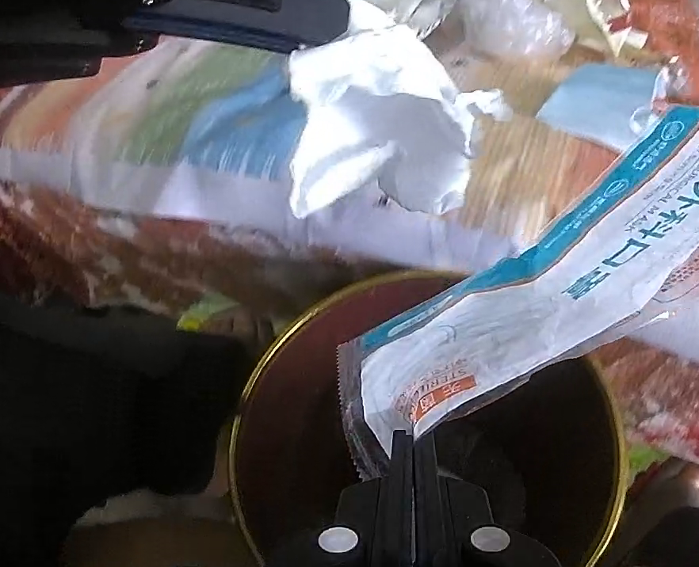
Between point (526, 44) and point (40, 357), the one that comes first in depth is point (40, 357).
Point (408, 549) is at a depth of 8 cm.
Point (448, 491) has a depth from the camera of 9 cm.
